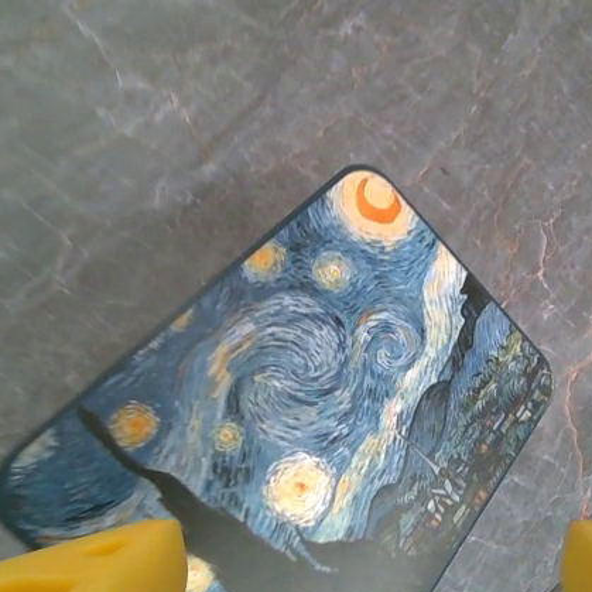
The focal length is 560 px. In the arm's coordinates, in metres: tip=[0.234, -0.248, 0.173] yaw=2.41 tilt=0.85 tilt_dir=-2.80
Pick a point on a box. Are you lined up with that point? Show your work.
Box: at (317, 368)
Spot straight below the gripper: (242, 524)
Offset right in the image ≈ 0.023 m
Offset up in the image ≈ 0.050 m
Image right, in the arm's axes = (cos(yaw), sin(yaw)) = (cos(2.41), sin(2.41)) = (-0.744, 0.668)
Image up, in the arm's axes = (-sin(yaw), cos(yaw)) = (-0.668, -0.744)
Move = offset right × image right + offset up × image up = 0.023 × (-0.744, 0.668) + 0.050 × (-0.668, -0.744) = (-0.051, -0.022) m
Target = tip + move = (0.234, -0.248) + (-0.051, -0.022) = (0.183, -0.270) m
Distance to move = √((-0.051)² + (-0.022)²) = 0.056 m
Lined up (within 0.02 m)? 0.056 ≥ 0.02, so no
